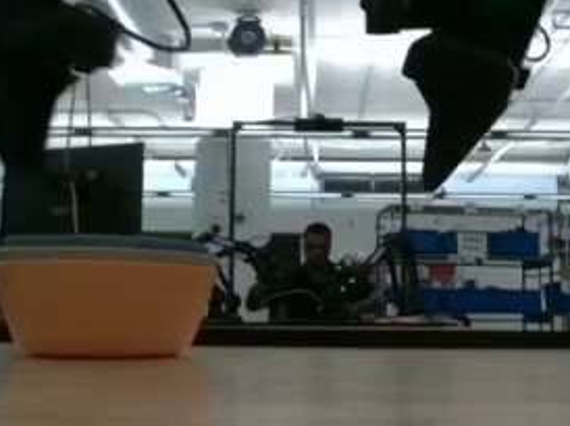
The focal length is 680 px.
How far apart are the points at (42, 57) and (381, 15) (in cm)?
23.8
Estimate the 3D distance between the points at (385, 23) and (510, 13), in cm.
7.8
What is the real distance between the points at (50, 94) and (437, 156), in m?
0.283
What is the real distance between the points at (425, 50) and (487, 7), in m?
0.074
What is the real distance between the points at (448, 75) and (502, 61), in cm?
2.9
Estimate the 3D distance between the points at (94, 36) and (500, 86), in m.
0.269
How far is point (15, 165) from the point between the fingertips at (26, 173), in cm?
1.3
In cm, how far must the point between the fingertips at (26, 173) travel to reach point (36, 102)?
5.6
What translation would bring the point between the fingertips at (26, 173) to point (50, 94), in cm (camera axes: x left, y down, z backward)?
-2.6, -5.6, 1.8
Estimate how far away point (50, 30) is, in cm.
43.1
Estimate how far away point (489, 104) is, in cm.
36.8
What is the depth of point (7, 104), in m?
0.476
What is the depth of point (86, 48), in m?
0.450
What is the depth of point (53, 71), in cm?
48.0
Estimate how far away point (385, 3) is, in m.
0.419
